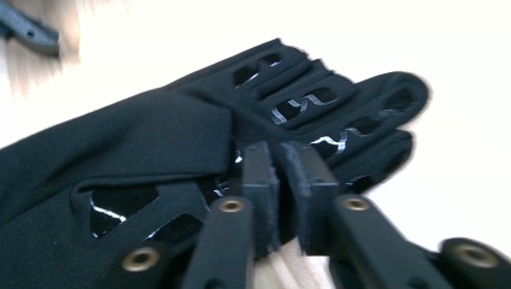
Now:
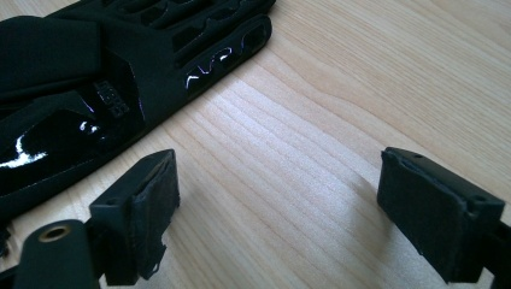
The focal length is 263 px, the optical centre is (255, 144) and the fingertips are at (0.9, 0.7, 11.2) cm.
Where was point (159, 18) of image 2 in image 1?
[294, 118]
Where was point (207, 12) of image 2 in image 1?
[344, 116]
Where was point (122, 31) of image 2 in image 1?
[253, 126]
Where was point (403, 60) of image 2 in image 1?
out of view
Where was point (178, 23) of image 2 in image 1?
[310, 125]
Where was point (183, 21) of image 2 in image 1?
[316, 122]
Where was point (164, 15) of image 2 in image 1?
[300, 115]
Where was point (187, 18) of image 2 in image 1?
[319, 119]
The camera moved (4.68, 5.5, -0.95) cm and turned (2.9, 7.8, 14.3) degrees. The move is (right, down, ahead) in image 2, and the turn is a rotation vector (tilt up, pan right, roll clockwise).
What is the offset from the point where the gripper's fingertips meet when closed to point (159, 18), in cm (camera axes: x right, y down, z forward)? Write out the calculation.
Match in image 1: (294, 118)
Lens distortion: small
With the camera's turn undone = (294, 118) rotated by (-2.9, -7.8, -14.3) degrees = (252, 127)
Shift in y = 127 - 18 = 109 px
Pixels from centre = 127 - 144 = -17 px
Depth = (focal length * move down - pixels from centre * move ahead) / shift = (263 * 5.5 - (-17) * (-0.95)) / 109 = (1446.5 - 16.15) / 109 = 1430.35 / 109 = 13.1 cm
Right of the camera = (x - centre x) * depth / focal length = (159 - 255) * 13.1 / 263 = -4.8 cm
Down from the camera = (y - centre y) * depth / focal length = (18 - 144) * 13.1 / 263 = -6.3 cm
From the fingertips = (right, down, depth) - fingertips = (-4.8, -6.3, 13.1) - (0.9, 0.7, 11.2) = (-5.7, -7.0, 1.9) cm
Between the fingers? no
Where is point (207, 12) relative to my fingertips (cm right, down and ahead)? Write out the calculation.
Match in image 1: (344, 116)
Lens distortion: small
With the camera's turn undone = (344, 116) rotated by (-2.9, -7.8, -14.3) degrees = (298, 114)
Shift in y = 114 - 12 = 102 px
Pixels from centre = 114 - 144 = -30 px
Depth = (focal length * move down - pixels from centre * move ahead) / shift = (263 * 5.5 - (-30) * (-0.95)) / 102 = (1446.5 - 28.5) / 102 = 1418 / 102 = 13.9 cm
Right of the camera = (x - centre x) * depth / focal length = (207 - 255) * 13.9 / 263 = -2.5 cm
Down from the camera = (y - centre y) * depth / focal length = (12 - 144) * 13.9 / 263 = -7.0 cm
From the fingertips = (right, down, depth) - fingertips = (-2.5, -7.0, 13.9) - (0.9, 0.7, 11.2) = (-3.4, -7.7, 2.7) cm
Between the fingers? no
